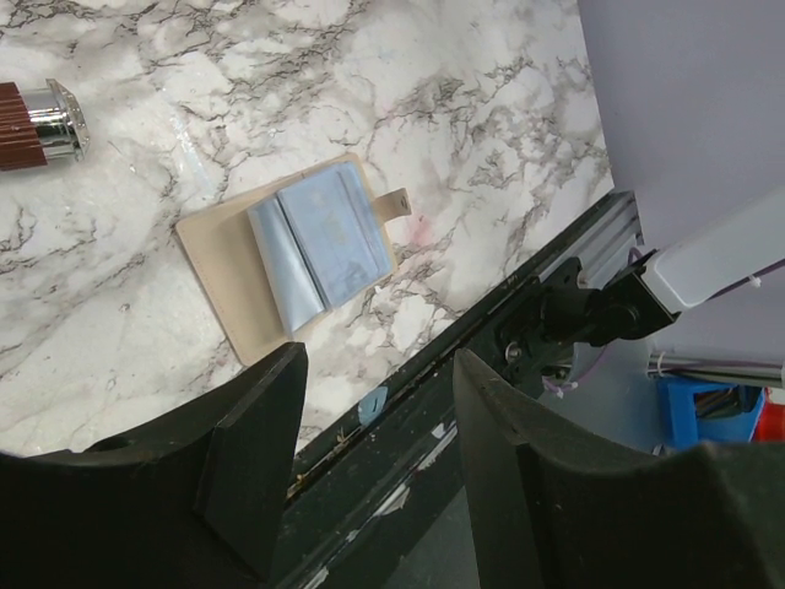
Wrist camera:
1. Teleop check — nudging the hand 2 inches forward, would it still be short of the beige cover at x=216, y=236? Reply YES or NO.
YES.
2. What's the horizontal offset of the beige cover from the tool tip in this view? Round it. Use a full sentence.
The lateral move that lines the hand up with the beige cover is 4 inches left.
